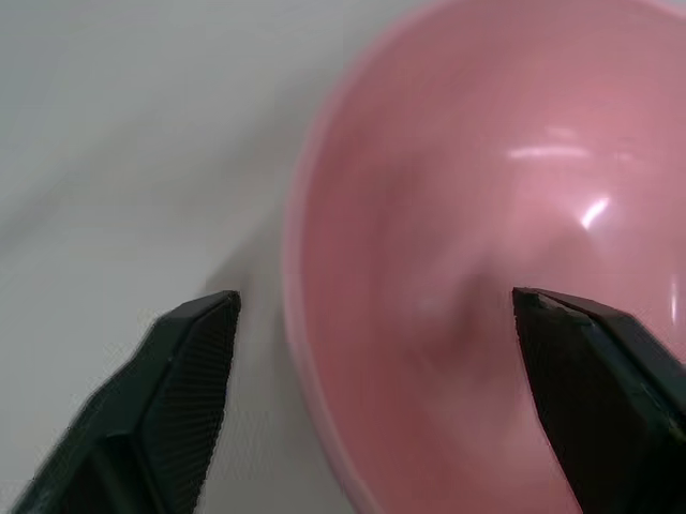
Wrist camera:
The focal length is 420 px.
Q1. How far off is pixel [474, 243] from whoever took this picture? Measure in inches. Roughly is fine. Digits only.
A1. 5

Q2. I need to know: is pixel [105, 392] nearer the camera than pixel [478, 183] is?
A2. yes

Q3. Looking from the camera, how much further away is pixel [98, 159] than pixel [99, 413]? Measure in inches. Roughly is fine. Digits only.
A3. 3

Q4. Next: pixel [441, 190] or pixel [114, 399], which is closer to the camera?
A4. pixel [114, 399]

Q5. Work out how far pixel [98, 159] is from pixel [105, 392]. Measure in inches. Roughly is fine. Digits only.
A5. 4

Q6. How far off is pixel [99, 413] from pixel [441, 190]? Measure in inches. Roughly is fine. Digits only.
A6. 4

